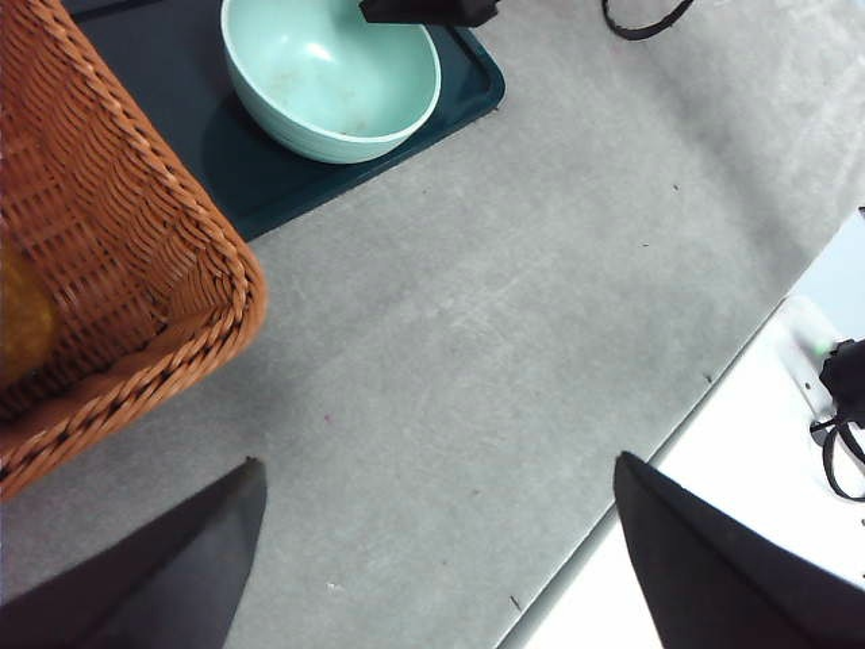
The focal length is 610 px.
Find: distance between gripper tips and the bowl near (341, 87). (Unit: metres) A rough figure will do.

0.32

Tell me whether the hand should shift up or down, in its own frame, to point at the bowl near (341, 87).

up

